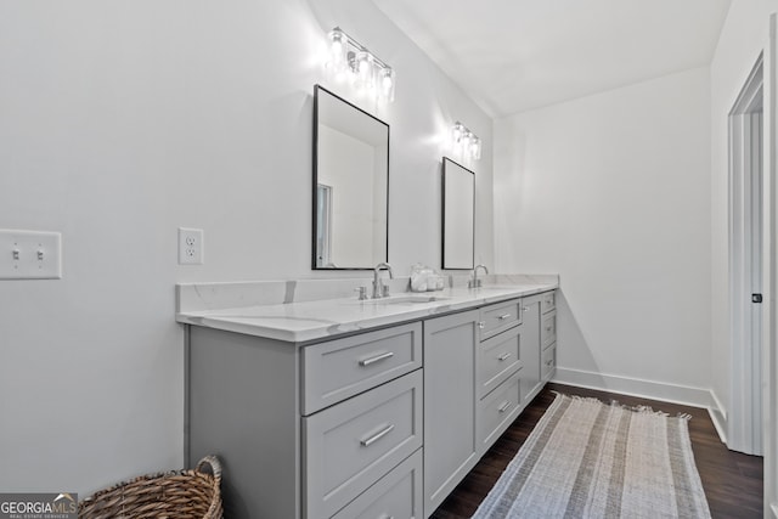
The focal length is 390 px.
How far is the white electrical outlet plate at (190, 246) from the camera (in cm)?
122.5
